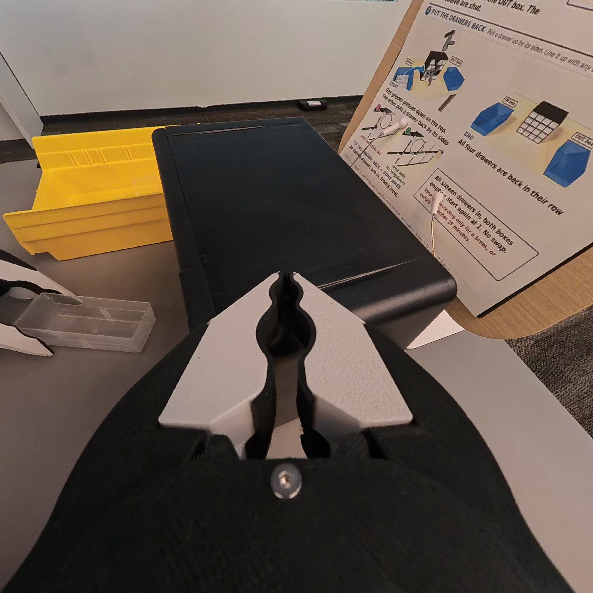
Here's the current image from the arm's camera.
* **depth to the instruction board at (486,134):** 23.9 centimetres
* **closest between the grey table at (77,407) and the spot at (547,397):** the grey table at (77,407)
* **viewer distance to the drawer at (87,322):** 35.5 centimetres
* **the black cabinet at (282,202) depth (from camera):** 20.1 centimetres
* **the yellow bin at (94,202) camera depth:** 35.5 centimetres
* **lens-to-spot at (392,19) distance:** 252.7 centimetres
* **further back: the spot at (58,456) or the spot at (581,237):** the spot at (58,456)
* **shallower of the spot at (209,378) and the spot at (143,122):** the spot at (209,378)
